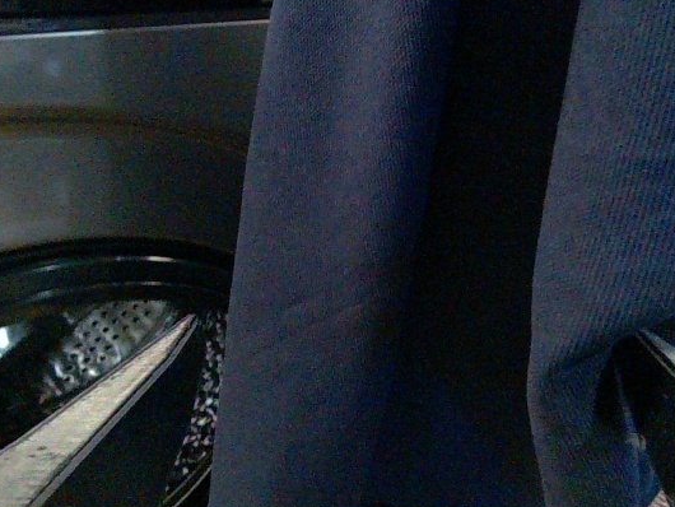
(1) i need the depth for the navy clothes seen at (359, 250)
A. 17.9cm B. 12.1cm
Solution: B
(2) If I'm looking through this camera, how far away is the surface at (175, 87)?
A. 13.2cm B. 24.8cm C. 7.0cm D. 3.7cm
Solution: B
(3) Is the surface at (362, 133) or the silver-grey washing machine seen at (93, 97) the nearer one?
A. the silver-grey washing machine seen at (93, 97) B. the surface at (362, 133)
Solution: B
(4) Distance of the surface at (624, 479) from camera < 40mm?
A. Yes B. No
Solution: B
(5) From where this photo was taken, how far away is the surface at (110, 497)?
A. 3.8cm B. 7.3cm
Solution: B
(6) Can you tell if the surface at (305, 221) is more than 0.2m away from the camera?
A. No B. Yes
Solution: A
